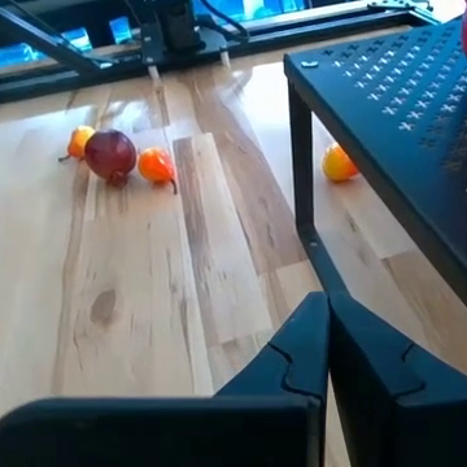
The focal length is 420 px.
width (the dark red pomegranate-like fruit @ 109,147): 4.7 cm
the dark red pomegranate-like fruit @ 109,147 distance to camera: 38.9 cm
